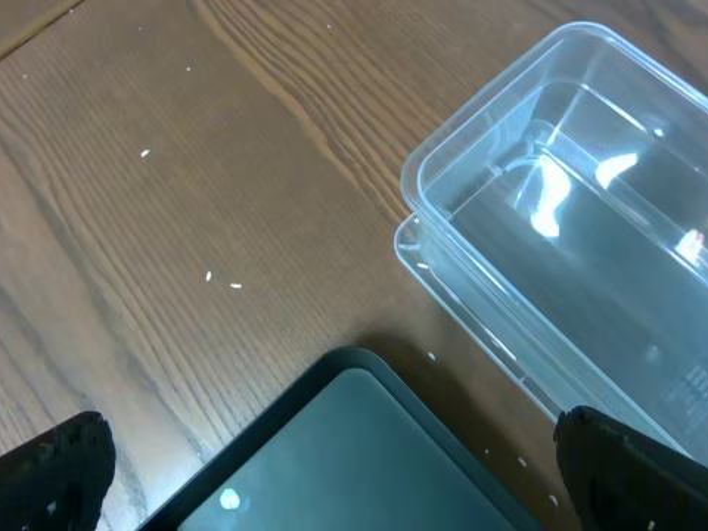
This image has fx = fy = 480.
Query: What distance is there between the spot at pixel (289, 95) and the spot at pixel (186, 341)?
1: 7.8 inches
2: 2.1 inches
3: 3.3 inches
4: 5.1 inches
Result: 1
Query: Quick one: depth of the spot at pixel (59, 217)?
1: 4.4 inches
2: 13.8 inches
3: 7.8 inches
Result: 2
Query: Find the depth of the spot at pixel (671, 325).
1: 11.8 inches
2: 25.6 inches
Result: 1
Query: For my depth test, please say which of the spot at pixel (186, 341) and the spot at pixel (575, 431) is the farther object.
1: the spot at pixel (186, 341)
2: the spot at pixel (575, 431)
Result: 1
